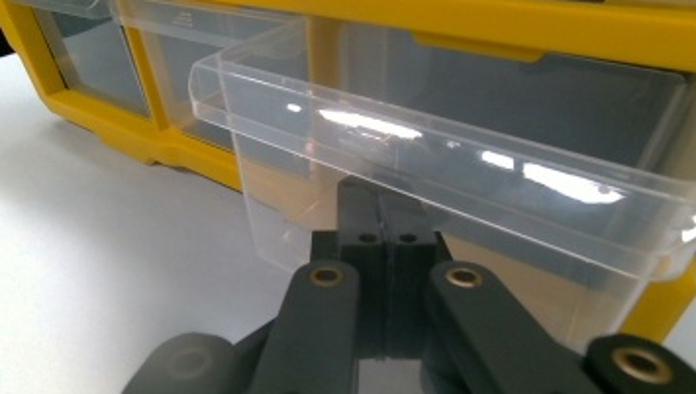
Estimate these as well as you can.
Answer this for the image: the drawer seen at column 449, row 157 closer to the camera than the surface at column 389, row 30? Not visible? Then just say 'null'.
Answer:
yes
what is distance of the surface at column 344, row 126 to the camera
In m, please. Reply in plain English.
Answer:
Approximately 0.085 m.
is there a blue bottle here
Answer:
no
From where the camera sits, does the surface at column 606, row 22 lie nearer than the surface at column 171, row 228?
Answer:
yes
